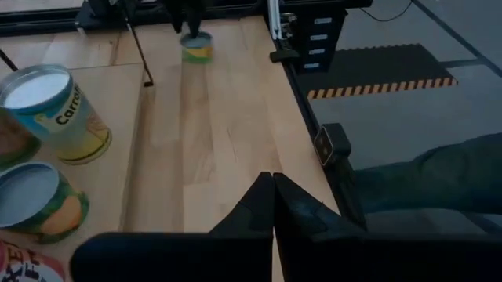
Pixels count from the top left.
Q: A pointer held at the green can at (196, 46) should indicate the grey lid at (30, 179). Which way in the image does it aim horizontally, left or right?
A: left
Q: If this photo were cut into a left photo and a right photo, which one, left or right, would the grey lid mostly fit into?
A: left
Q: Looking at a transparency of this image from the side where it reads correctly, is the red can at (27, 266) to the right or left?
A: left
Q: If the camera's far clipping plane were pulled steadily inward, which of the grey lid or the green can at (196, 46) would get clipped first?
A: the green can
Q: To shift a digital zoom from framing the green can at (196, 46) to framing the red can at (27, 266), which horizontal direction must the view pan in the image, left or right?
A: left
